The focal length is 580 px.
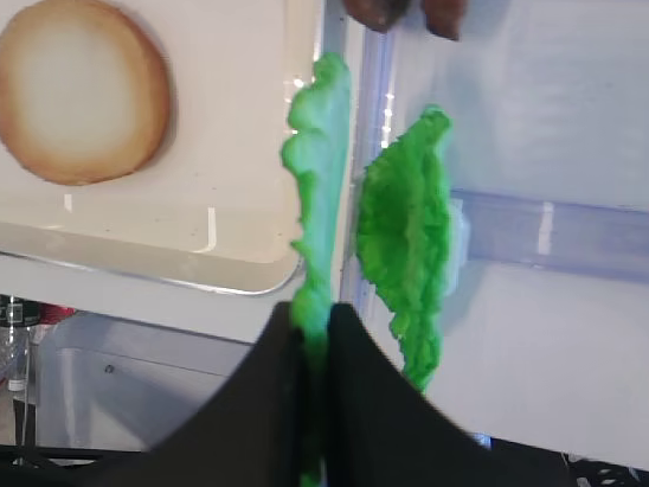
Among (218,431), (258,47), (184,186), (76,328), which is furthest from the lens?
(76,328)

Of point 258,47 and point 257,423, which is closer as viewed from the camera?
point 257,423

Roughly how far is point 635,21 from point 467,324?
159mm

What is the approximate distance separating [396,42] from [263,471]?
24.6cm

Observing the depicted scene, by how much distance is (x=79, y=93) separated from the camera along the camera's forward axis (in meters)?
0.29

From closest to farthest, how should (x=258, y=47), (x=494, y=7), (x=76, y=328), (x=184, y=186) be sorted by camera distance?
(x=494, y=7) < (x=258, y=47) < (x=184, y=186) < (x=76, y=328)

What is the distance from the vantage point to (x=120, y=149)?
0.952 ft

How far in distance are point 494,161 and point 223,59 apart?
0.14 meters

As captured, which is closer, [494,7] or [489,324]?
[494,7]

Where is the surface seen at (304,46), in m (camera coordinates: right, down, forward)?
(-0.009, -0.095, 0.277)

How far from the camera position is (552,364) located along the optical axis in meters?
0.30

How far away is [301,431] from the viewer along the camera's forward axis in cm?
10.4

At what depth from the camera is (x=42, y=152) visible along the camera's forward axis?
0.981 ft

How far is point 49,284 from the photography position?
13.43 inches

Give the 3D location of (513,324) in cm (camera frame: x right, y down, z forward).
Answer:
(9.5, 4.1, 29.7)

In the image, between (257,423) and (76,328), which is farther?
(76,328)

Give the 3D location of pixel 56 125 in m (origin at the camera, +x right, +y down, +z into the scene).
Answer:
(-0.137, -0.061, 0.293)

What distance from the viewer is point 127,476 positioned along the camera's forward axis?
0.202 feet

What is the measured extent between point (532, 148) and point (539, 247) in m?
0.05

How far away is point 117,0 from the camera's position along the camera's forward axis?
28.9cm

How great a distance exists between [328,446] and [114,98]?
23.3 centimetres

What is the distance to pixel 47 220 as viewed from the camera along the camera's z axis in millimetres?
328
